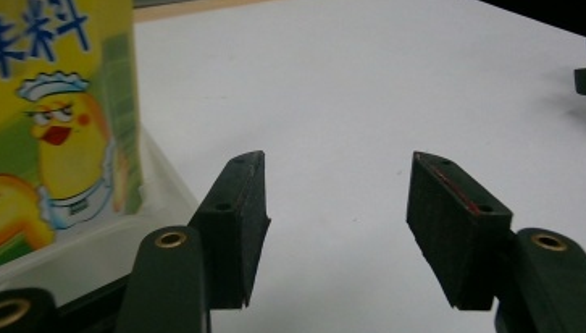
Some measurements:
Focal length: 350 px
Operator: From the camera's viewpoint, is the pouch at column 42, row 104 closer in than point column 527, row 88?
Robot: Yes.
